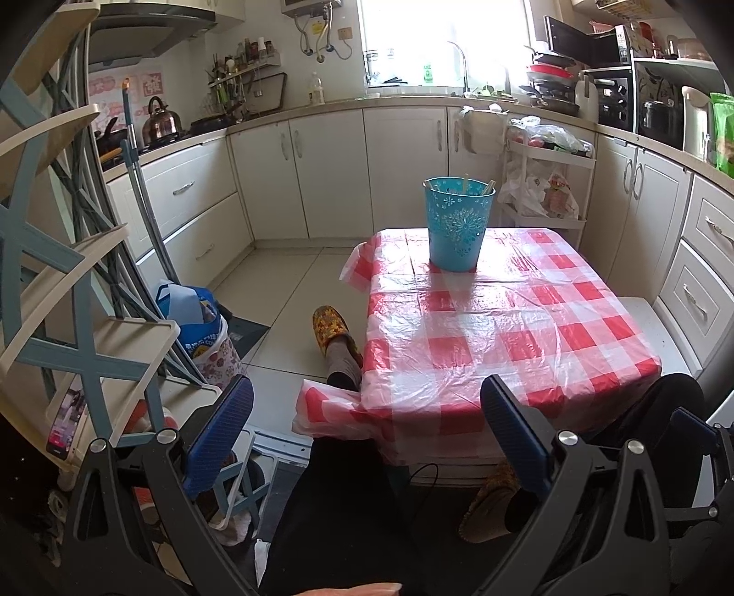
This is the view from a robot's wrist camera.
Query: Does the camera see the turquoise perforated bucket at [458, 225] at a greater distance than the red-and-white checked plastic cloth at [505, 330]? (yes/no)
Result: Yes.
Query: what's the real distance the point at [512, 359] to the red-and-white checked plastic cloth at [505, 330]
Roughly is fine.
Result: Around 0.06 metres.
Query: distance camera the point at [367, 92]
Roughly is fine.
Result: Around 1.43 metres.
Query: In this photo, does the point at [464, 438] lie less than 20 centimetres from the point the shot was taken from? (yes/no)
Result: No.
